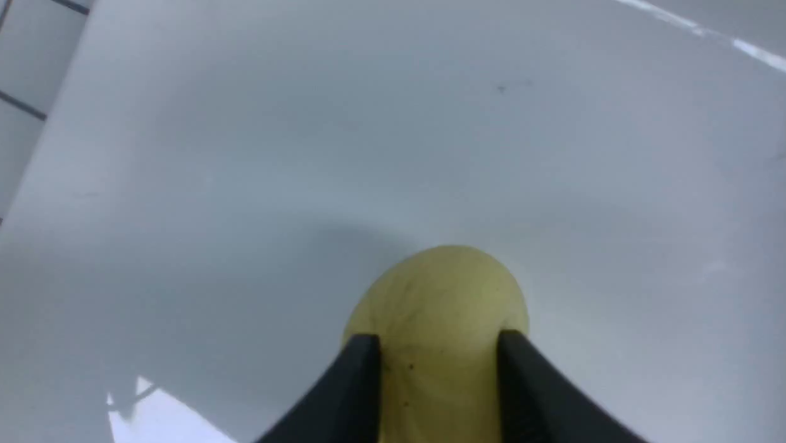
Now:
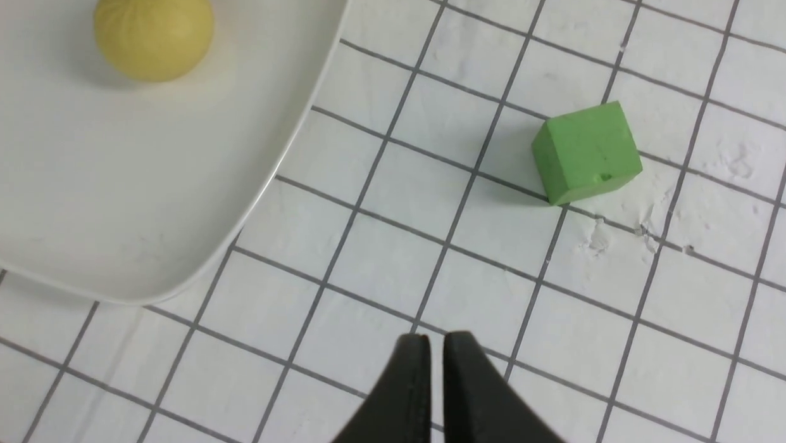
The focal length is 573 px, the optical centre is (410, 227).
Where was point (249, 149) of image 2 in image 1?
out of view
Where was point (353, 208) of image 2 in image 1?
out of view
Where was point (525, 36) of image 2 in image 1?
out of view
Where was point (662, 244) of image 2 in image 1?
out of view
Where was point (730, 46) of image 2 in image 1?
out of view
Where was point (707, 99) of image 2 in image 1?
out of view
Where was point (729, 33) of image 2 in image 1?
out of view
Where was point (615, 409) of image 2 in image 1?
out of view
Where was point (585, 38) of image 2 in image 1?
out of view
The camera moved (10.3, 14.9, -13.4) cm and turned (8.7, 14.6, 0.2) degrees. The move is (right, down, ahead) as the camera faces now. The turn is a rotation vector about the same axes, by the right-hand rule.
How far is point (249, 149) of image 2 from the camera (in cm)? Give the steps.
Match in image 1: out of view, so can't triangulate
Estimated depth ≈ 28.7 cm
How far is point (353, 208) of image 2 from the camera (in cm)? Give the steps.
Match in image 1: out of view, so can't triangulate
Estimated depth ≈ 28.9 cm
